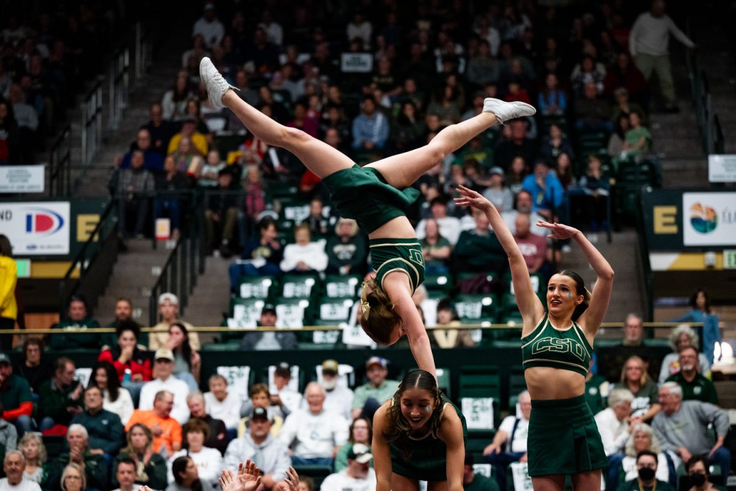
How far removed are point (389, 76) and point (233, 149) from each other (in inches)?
110

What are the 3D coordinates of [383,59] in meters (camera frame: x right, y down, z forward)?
(0.24, -2.82, 17.22)

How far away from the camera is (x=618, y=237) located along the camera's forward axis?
14.5 meters

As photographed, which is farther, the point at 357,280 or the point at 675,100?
the point at 675,100

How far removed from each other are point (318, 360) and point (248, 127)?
538 centimetres

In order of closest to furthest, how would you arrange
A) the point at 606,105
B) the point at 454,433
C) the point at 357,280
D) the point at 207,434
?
the point at 454,433 → the point at 207,434 → the point at 357,280 → the point at 606,105

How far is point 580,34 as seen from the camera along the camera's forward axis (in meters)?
17.9

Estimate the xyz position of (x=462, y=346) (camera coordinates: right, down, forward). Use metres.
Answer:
(0.96, 1.02, 11.55)

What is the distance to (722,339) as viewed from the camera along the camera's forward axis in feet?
39.1

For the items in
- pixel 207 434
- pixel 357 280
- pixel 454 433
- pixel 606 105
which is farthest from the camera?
pixel 606 105

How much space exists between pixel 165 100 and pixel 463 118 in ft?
14.9

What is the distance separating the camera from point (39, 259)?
14.7 meters

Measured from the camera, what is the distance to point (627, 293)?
14.0 m

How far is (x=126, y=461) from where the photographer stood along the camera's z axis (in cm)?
955

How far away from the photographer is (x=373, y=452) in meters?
5.35

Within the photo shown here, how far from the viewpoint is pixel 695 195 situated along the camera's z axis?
1373cm

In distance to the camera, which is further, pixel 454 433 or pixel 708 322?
pixel 708 322

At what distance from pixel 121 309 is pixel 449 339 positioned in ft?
11.4

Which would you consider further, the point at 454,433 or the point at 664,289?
the point at 664,289

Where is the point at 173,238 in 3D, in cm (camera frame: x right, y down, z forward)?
(-252, -9, 1477)

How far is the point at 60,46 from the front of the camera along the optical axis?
18.4 m

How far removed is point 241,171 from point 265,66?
3272mm

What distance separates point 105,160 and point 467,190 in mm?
11985
